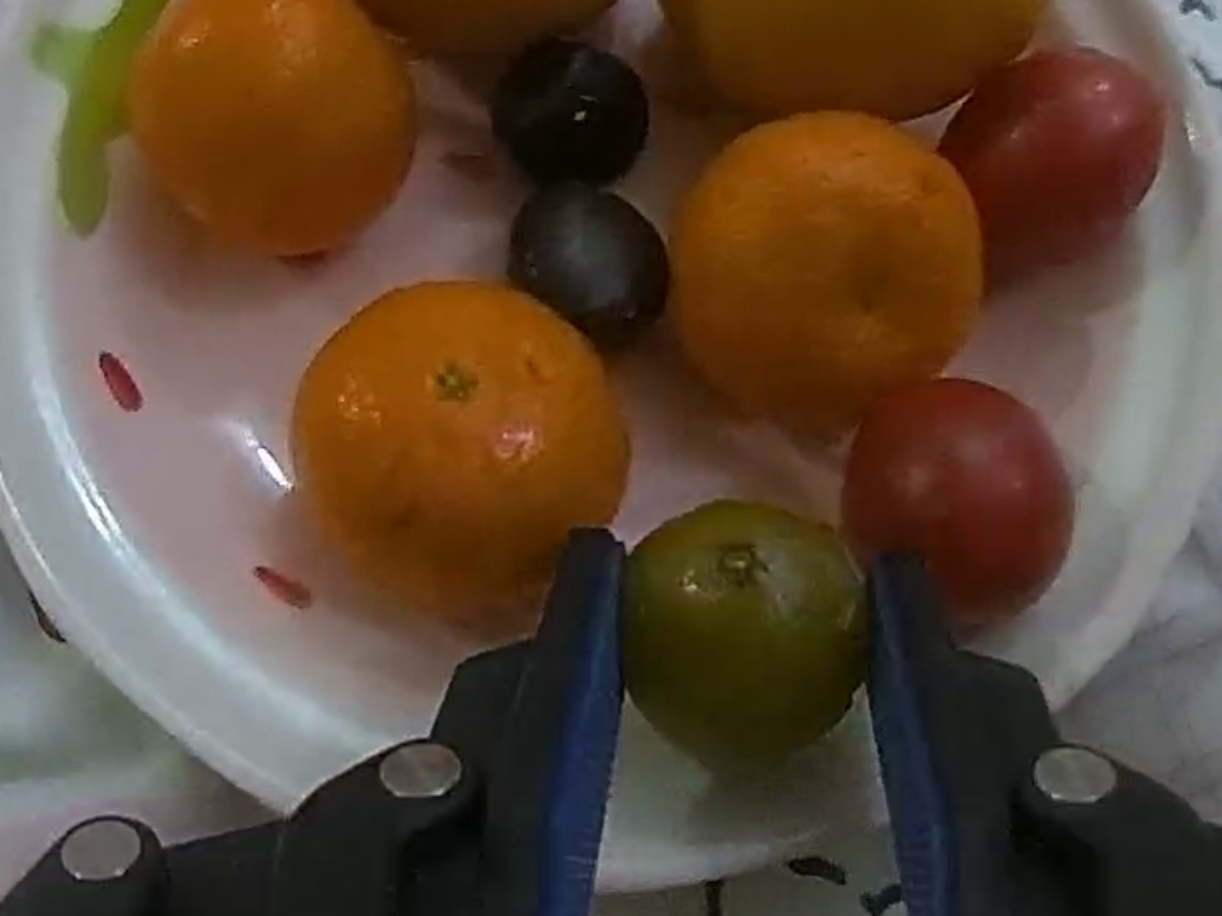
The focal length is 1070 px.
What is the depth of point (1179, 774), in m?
0.147
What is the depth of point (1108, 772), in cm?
7.6
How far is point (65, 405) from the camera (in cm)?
12.4
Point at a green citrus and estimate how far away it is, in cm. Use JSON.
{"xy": [744, 638], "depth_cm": 10.7}
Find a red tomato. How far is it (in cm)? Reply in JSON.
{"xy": [962, 499], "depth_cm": 13.0}
